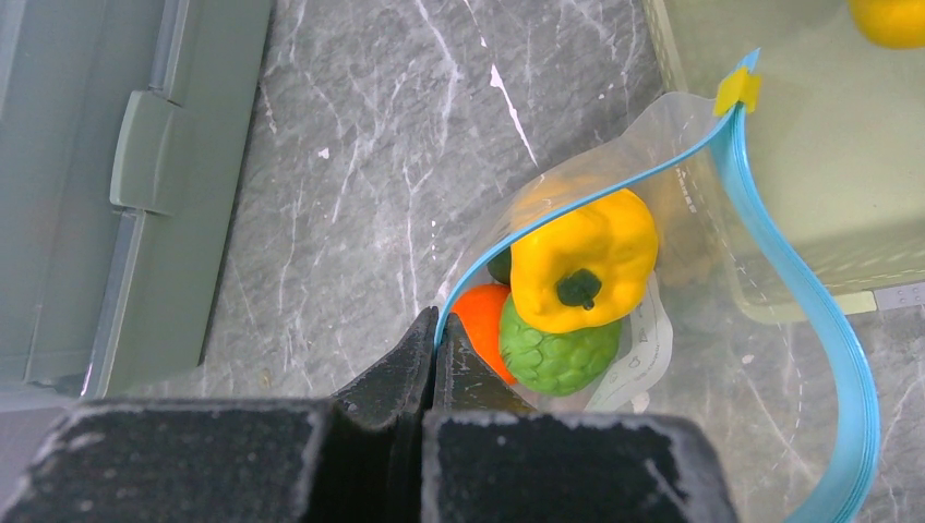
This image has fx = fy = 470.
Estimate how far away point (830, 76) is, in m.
0.329
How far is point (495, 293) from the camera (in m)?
0.299
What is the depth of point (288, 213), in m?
0.462
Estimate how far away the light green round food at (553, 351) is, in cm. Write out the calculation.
True size ≈ 6.4 cm
Edges: (499, 340), (610, 363)
Size in pixels = √((610 - 499)² + (363 - 340)²) = 113 px
Depth = focal length × true size / size in pixels = 470 × 6.4 / 113 = 26.6 cm
